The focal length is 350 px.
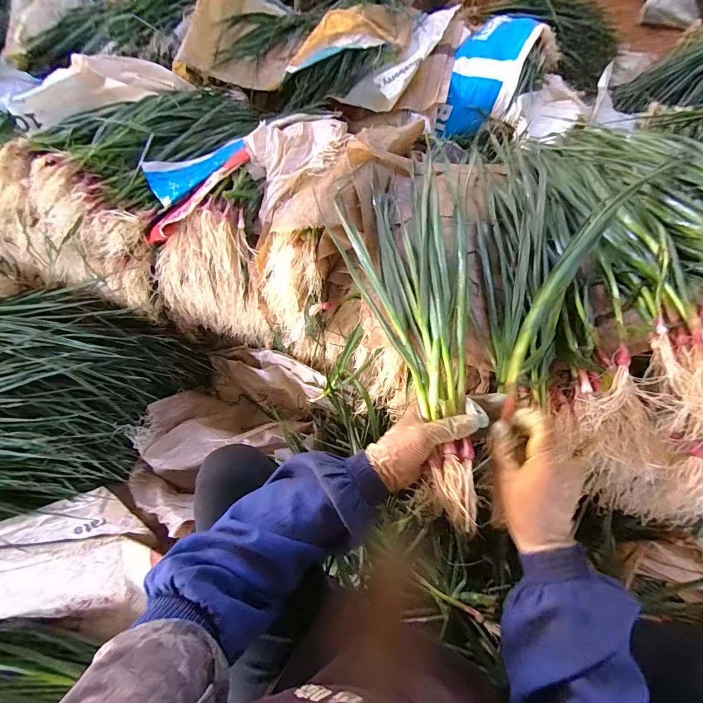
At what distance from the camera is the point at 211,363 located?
904mm

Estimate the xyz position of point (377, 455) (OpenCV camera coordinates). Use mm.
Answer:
(28, 112, 378)

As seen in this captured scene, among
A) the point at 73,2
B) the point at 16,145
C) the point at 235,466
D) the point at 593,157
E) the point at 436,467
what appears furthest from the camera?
the point at 73,2

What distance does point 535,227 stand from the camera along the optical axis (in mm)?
553

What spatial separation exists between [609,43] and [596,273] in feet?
5.820

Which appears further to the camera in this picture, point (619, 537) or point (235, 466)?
point (619, 537)

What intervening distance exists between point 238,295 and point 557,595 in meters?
0.670

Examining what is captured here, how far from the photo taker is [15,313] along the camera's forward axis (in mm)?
762

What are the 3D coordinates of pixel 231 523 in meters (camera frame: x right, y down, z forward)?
(-0.129, 0.185, 0.378)

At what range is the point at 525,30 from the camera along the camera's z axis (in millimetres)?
1030

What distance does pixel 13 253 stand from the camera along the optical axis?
877mm

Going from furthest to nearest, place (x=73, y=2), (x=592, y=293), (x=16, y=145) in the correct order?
(x=73, y=2)
(x=16, y=145)
(x=592, y=293)

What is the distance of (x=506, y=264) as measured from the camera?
0.557 m

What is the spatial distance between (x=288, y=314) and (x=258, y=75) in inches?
39.51

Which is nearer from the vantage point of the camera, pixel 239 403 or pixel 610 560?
pixel 610 560

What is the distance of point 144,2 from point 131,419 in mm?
1422

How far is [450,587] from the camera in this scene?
1.841 feet

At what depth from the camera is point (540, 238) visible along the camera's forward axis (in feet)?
1.772

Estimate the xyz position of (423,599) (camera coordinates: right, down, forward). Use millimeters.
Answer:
(116, 399, 564)

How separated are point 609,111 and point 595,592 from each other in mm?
1421

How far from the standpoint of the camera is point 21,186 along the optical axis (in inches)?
28.29

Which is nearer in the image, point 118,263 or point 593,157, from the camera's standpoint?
point 593,157

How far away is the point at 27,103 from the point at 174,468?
93.0 centimetres
